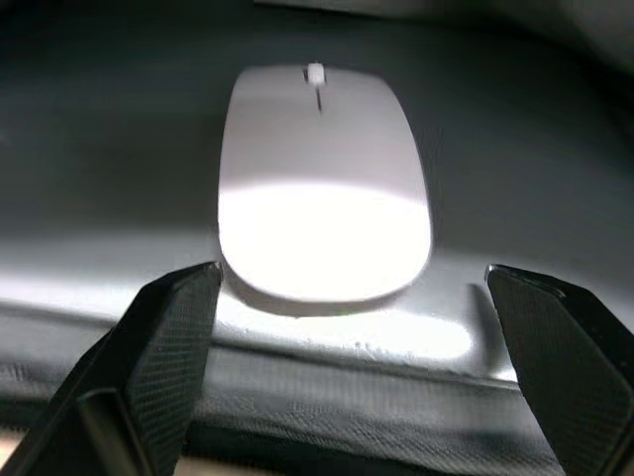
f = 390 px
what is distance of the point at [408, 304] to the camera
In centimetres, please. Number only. 10.6
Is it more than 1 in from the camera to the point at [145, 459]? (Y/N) Y
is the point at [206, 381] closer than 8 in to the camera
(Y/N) Y
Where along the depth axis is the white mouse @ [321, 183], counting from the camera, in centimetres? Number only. 10.0
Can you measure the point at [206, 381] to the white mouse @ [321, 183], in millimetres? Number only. 55
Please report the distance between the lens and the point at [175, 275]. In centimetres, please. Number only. 8.8
